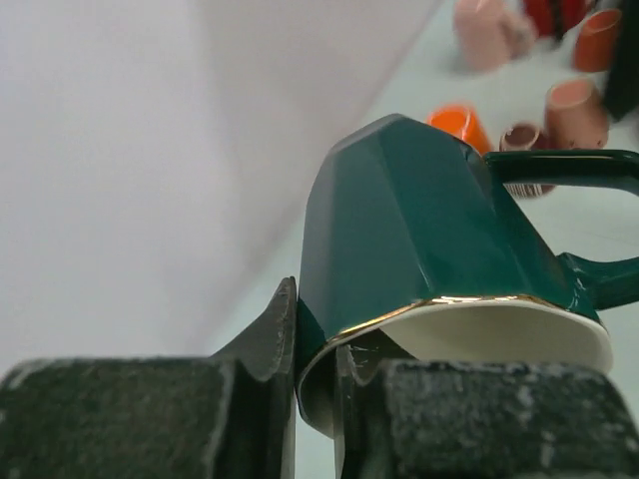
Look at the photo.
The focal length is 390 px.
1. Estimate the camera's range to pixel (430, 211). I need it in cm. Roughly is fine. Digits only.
11
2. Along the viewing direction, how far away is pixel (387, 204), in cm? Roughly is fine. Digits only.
12
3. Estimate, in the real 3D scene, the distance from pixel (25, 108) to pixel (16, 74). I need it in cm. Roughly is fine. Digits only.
3
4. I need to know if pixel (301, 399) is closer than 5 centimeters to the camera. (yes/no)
no
